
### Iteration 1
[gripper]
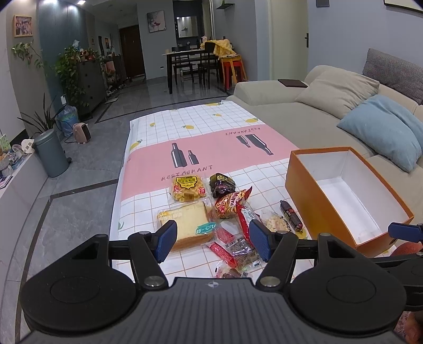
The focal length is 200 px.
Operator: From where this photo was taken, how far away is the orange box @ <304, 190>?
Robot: 407mm.

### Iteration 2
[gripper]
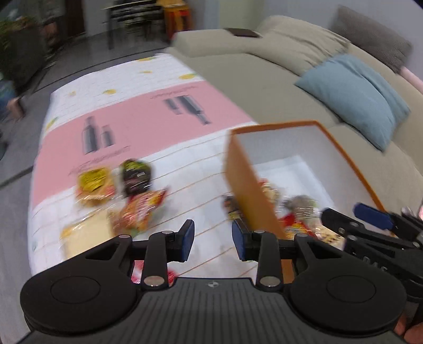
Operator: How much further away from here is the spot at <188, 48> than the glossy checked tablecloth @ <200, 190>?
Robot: 502mm.
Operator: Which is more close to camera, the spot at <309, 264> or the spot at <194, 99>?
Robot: The spot at <309, 264>.
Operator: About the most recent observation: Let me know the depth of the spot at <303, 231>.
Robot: 313mm.
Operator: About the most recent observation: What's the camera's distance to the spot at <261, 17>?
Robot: 2065mm.
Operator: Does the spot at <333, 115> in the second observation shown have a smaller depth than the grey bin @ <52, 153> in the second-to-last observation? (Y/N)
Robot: Y.
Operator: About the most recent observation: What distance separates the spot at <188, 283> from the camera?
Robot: 60mm.
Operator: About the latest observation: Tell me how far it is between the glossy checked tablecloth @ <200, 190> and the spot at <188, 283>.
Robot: 319mm.
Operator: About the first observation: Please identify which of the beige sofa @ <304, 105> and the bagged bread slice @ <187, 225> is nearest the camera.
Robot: The bagged bread slice.
